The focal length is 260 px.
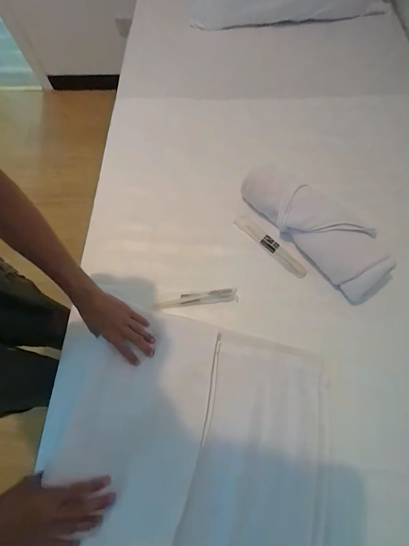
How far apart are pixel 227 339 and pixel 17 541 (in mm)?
390

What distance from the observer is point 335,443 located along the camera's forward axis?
0.443 meters

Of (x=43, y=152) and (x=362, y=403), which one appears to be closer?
(x=362, y=403)

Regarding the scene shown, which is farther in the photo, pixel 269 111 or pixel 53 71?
pixel 53 71

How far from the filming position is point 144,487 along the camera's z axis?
0.401 m

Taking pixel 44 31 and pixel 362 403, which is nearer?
pixel 362 403

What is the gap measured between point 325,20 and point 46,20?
1248mm

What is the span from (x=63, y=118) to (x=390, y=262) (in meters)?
1.846

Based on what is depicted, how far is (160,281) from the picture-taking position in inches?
22.08

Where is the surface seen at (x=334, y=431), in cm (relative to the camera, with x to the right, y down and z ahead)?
(22.7, 27.8, 45.2)

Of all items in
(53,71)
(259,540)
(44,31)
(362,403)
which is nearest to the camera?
(259,540)

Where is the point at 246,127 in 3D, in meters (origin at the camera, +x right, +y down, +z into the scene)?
(0.120, -0.413, 0.733)

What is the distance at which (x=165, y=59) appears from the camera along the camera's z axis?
1.219 meters

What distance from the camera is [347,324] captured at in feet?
1.724

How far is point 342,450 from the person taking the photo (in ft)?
1.435

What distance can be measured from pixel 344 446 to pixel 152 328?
1.297ft

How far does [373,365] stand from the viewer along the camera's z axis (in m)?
0.505

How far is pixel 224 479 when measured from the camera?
1.355 ft

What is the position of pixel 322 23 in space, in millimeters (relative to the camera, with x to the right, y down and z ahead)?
(383, -809, 840)

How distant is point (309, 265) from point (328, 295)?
2.93 inches

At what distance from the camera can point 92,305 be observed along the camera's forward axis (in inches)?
16.86

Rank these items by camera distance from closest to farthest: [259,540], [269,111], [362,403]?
[259,540]
[362,403]
[269,111]

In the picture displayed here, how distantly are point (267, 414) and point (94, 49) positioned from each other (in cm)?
170.3
